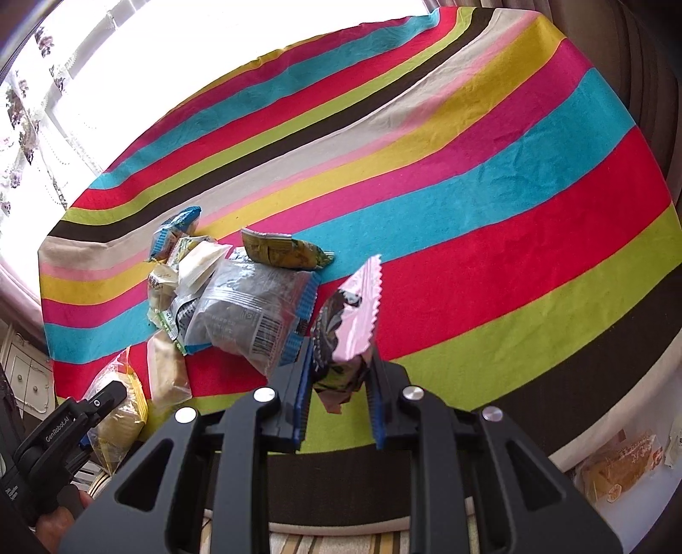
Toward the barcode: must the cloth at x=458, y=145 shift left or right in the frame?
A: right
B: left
B
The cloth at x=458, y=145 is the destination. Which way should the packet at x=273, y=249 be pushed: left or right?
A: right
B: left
A
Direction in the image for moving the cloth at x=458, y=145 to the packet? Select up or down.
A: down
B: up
A
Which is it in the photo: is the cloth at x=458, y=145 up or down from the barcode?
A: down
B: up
B
